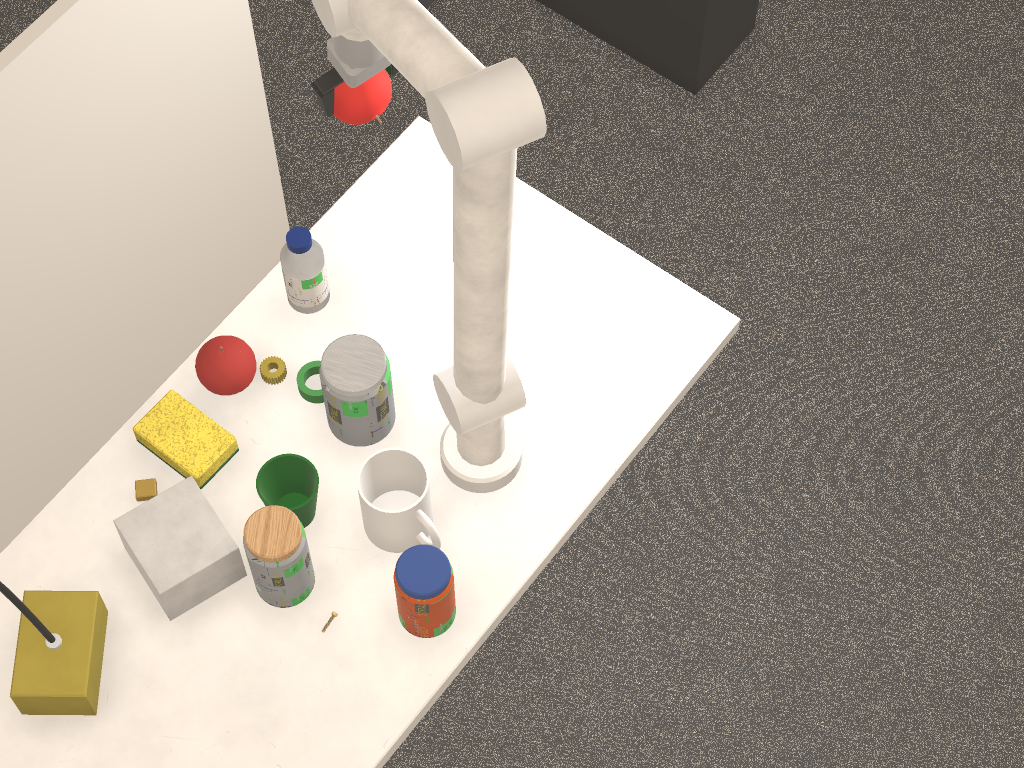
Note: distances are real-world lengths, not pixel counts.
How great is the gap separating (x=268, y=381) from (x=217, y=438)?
105 mm

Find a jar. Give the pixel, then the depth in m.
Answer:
(357, 390), 2.226 m

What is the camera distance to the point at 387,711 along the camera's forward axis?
7.194 feet

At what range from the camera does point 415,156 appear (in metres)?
2.54

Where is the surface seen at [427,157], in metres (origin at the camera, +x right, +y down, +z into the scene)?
(-0.108, -0.290, 2.542)

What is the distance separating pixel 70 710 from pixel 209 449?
0.34 meters

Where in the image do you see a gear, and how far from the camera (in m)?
(270, 365), 2.388 m

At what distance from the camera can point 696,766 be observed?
306.8 centimetres

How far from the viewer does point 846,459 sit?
3317 mm

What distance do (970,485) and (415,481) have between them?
1.34m

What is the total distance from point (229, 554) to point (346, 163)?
4.988 ft

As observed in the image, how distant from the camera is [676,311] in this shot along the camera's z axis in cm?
243.5

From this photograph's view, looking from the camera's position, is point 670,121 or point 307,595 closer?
point 307,595

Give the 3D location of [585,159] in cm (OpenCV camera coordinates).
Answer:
(13.3, -40.8, 360.4)

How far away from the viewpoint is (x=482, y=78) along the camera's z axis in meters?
1.67

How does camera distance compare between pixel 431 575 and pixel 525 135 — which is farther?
pixel 431 575

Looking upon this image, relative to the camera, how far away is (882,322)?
11.294 feet

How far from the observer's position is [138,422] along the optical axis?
91.60 inches

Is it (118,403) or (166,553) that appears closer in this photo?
(166,553)
